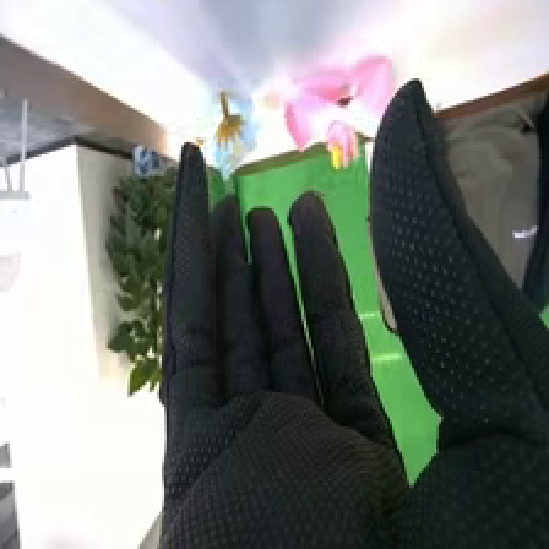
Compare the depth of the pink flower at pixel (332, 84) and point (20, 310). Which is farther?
Point (20, 310) is the more distant one.
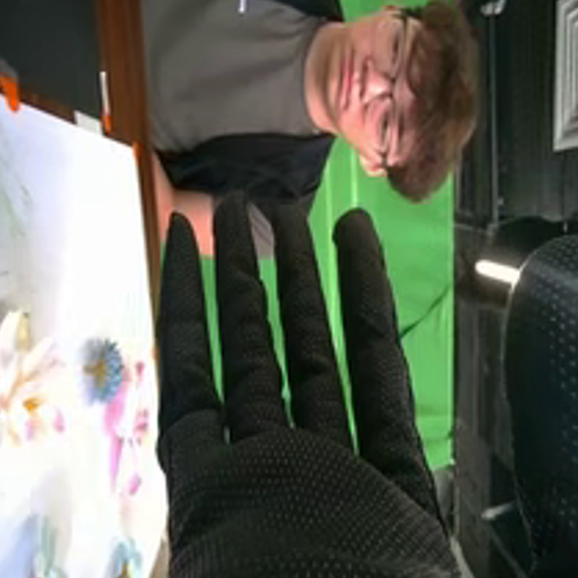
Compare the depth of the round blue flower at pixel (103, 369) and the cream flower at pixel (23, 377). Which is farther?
The round blue flower is the more distant one.
